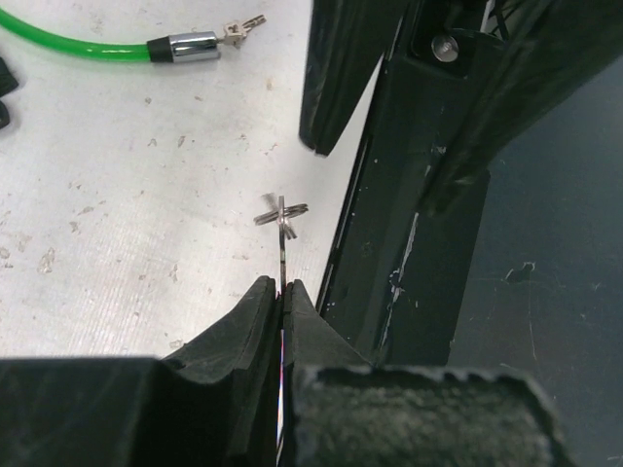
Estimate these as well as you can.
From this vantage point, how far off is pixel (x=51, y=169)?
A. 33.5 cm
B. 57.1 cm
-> A
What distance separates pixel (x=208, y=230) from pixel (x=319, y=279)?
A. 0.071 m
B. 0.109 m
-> B
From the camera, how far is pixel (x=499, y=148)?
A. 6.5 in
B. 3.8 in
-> B
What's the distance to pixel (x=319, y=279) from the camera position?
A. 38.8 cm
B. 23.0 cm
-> A
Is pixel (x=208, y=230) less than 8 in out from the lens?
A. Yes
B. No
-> B
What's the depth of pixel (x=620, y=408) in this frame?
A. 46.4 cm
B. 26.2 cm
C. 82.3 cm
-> A
